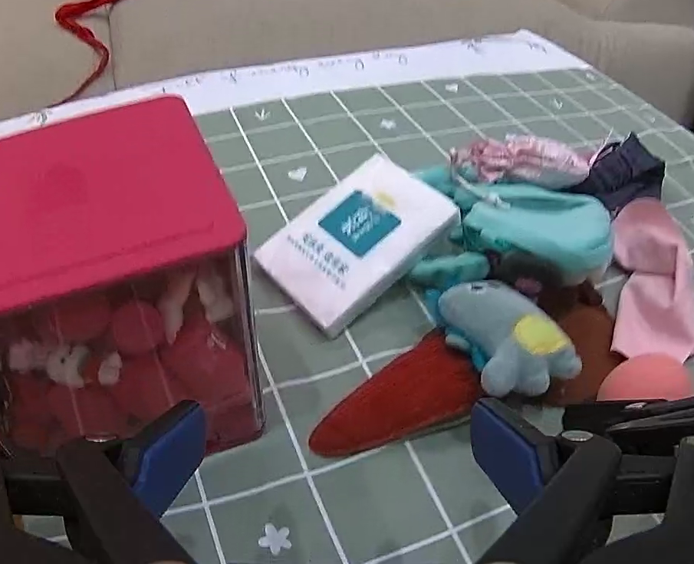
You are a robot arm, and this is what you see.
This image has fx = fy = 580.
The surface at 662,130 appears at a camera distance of 49 cm.
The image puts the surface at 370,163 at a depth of 34 cm.
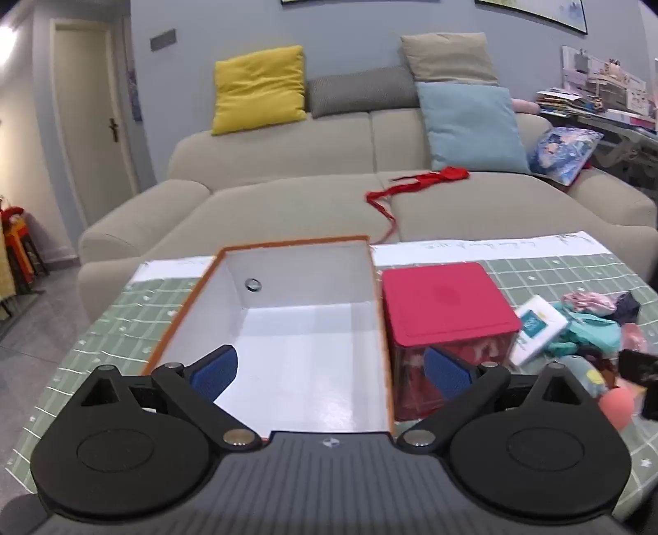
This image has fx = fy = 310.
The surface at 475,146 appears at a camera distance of 101 cm.
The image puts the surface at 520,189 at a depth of 85 cm.
